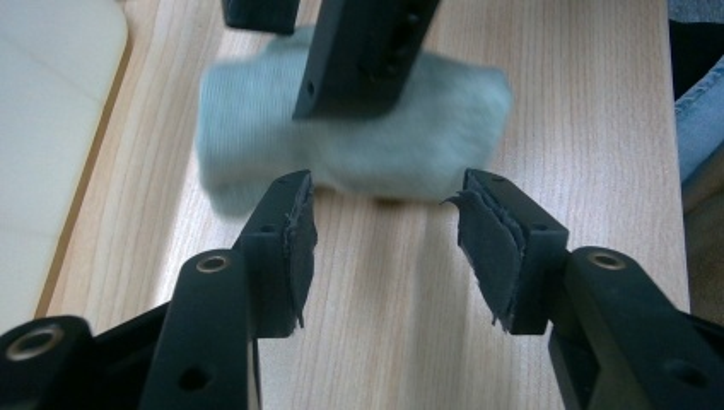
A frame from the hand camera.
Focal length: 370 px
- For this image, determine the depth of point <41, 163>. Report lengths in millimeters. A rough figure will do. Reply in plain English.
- Maybe 132 millimeters.
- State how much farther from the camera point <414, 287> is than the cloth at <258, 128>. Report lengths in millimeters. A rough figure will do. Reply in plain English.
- That's about 21 millimeters.
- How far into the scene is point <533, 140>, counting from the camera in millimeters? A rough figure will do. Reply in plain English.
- Roughly 131 millimeters from the viewpoint.
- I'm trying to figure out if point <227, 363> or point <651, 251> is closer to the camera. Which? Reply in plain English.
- point <227, 363>
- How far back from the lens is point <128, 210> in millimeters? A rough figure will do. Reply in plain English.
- I'd say 147 millimeters.
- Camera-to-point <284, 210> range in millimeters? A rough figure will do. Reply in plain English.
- Close to 80 millimeters.
